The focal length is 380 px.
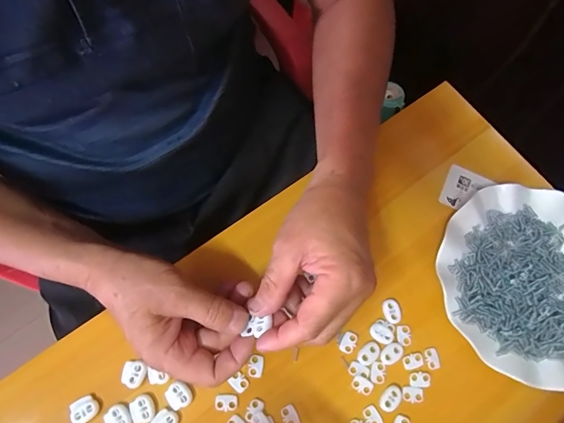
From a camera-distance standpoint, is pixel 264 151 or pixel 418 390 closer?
pixel 418 390

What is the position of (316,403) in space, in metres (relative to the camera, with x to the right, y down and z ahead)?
(0.030, 0.167, 0.322)

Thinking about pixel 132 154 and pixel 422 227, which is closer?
pixel 132 154

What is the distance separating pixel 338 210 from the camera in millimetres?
271

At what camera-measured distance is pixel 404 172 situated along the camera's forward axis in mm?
404

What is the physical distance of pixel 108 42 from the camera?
250 mm

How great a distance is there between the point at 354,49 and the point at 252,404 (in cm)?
32.0

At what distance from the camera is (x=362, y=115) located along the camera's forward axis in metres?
0.323

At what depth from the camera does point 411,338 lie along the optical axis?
34.4cm

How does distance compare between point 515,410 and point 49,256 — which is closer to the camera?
point 49,256

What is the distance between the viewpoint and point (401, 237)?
383 mm

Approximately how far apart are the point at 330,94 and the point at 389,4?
105 millimetres

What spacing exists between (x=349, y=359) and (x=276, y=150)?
0.256m

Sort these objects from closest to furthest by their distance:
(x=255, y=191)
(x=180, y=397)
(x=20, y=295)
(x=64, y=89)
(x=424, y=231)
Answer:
(x=64, y=89), (x=180, y=397), (x=424, y=231), (x=255, y=191), (x=20, y=295)

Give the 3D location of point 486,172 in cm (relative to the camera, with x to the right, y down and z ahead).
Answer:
(21.9, -4.2, 40.4)

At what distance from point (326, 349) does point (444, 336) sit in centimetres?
11.1

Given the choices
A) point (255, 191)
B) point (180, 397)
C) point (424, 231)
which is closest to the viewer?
point (180, 397)

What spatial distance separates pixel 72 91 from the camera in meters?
0.266

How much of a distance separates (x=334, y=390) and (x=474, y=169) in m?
0.270

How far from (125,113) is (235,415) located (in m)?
0.269

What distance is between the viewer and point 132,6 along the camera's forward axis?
0.780 feet

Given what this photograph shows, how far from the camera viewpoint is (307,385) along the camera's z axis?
327mm

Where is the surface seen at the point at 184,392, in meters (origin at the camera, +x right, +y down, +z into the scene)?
(-0.082, 0.154, 0.315)
